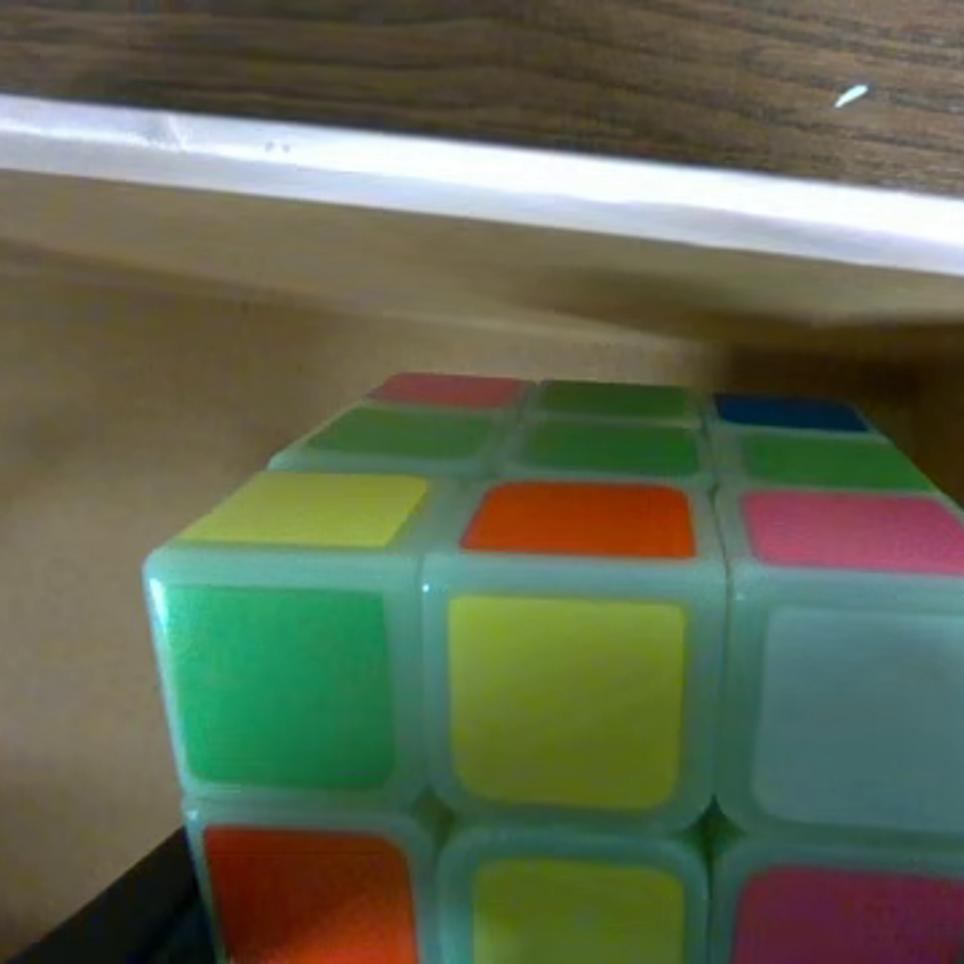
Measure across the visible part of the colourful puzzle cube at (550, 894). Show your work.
Physical size ≈ 1.9 cm
Endpoints: (440, 894), (705, 894)
Size in the image = 705 - 440 = 265 px
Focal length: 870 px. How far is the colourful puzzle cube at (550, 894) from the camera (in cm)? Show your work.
Distance = focal length × physical size / size in the image = 870 × 1.9 / 265 = 6.2 cm
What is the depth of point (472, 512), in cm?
6.3
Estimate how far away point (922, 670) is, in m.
0.054
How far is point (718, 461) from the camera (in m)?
0.075
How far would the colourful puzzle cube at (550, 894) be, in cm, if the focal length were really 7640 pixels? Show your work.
Distance = focal length × physical size / size in the image = 7640 × 1.9 / 265 = 54.8 cm
